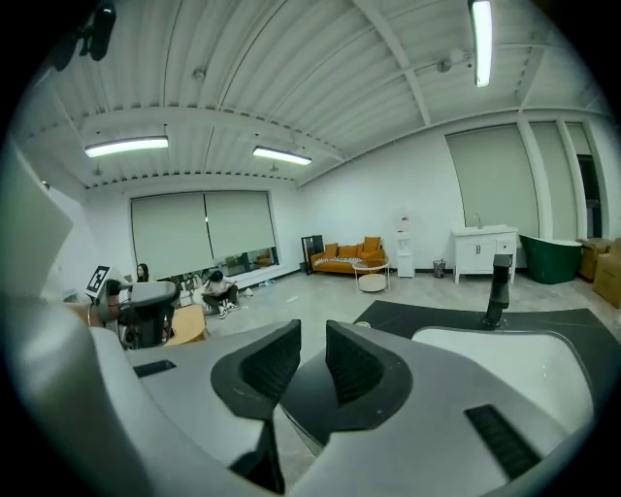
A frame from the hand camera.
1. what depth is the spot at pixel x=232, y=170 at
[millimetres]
3082 millimetres
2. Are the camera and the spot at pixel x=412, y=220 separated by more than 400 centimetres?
no
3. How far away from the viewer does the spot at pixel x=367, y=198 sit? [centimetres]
316.3 centimetres
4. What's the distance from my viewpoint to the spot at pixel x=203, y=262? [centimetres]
304.6 centimetres
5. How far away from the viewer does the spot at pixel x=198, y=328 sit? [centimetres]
101.5 centimetres
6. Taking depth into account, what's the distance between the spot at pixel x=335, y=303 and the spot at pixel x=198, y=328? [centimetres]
182.0 centimetres
